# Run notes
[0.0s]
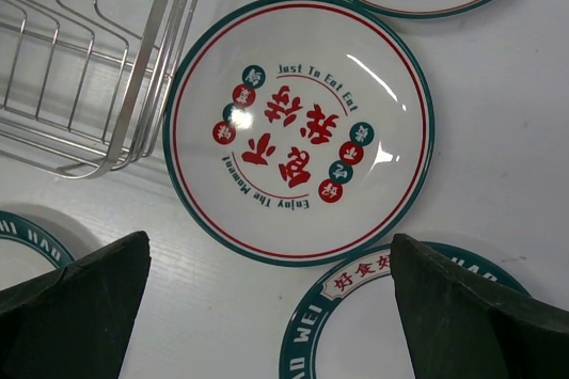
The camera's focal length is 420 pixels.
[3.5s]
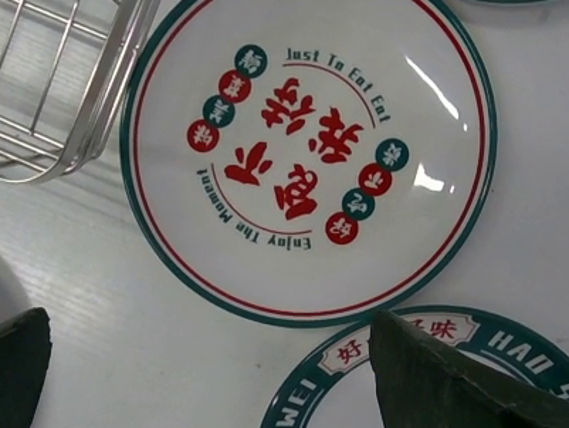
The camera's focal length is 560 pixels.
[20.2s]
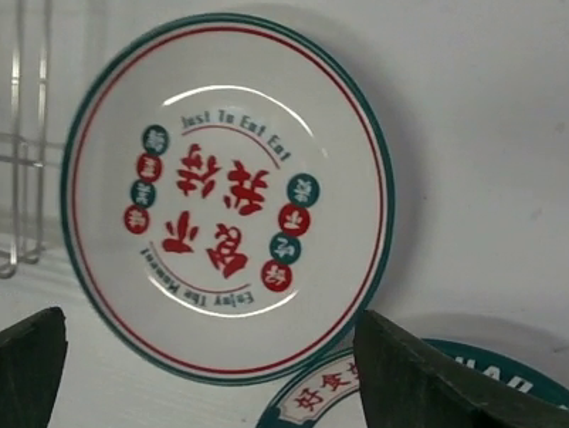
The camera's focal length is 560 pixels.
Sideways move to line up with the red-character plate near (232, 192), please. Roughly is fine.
right: 7mm
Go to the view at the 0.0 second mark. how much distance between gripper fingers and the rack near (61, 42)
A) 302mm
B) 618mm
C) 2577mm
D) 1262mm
A)
